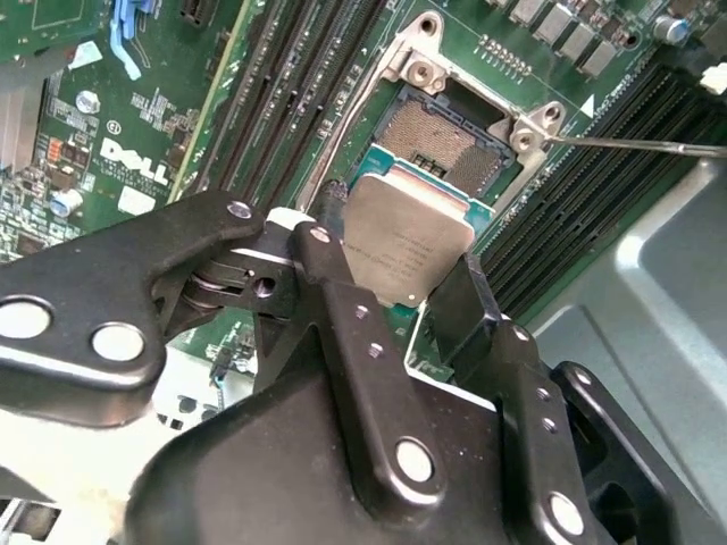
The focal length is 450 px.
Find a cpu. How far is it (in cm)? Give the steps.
Position in the image: (409, 227)
Endpoints: (347, 202), (454, 265)
Size in the image = √((454 - 347)² + (265 - 202)²) = 124 px
Physical size ≈ 4.2 cm
Depth = focal length · physical size / size in the image = 450 · 4.2 / 124 = 15.2 cm
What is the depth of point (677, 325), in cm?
16.0
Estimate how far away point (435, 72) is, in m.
0.15
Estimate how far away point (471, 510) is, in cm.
6.7
